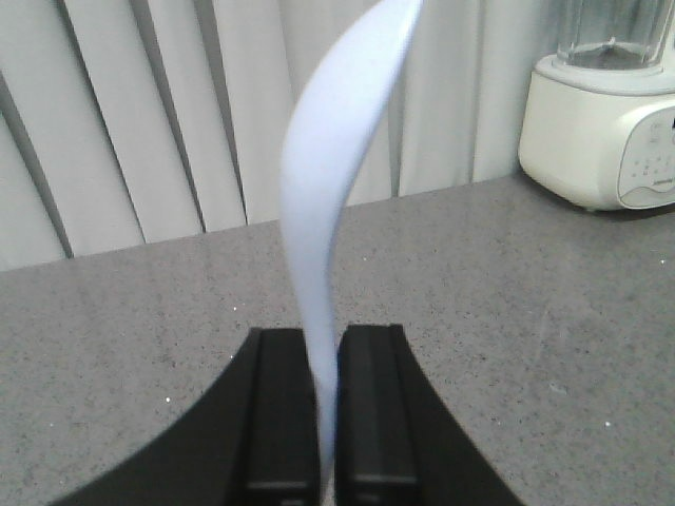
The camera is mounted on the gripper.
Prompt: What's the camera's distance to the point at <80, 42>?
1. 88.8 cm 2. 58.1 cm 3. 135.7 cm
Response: 2

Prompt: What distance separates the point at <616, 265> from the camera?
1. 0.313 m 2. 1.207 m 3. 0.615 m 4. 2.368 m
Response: 3

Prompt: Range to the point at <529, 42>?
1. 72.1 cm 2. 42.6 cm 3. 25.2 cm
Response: 1

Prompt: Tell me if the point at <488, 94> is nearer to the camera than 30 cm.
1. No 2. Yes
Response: 1

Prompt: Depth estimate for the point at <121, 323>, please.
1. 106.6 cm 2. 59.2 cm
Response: 2

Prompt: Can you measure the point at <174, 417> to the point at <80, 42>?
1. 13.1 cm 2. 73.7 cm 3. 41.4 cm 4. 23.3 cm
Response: 3

